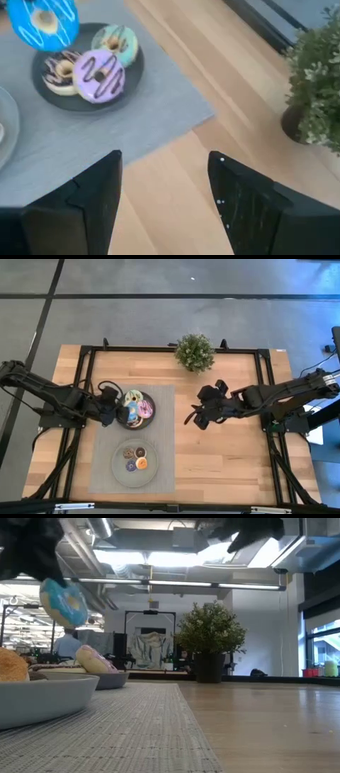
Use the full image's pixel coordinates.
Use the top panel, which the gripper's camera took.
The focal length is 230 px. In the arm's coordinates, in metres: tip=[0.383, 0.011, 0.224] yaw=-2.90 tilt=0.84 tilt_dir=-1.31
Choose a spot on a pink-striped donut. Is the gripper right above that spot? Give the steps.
Pink-striped donut: at (99, 74)
Spot straight below the gripper: (158, 218)
Error right in the image ≈ -0.090 m
Error up in the image ≈ 0.206 m
Image right, in the arm's axes = (cos(yaw), sin(yaw)) = (cos(-2.90), sin(-2.90)) = (-0.971, -0.239)
Image up, in the arm's axes = (-sin(yaw), cos(yaw)) = (0.239, -0.971)
Move = error right · image right + error up · image up = -0.090 · (-0.971, -0.239) + 0.206 · (0.239, -0.971) = (0.137, -0.179) m
Target = tip + move = (0.383, 0.011) + (0.137, -0.179) = (0.520, -0.168) m
Distance to move = √(0.137² + (-0.179)²) = 0.225 m
Lined up (within 0.02 m)? 0.225 ≥ 0.02, so no
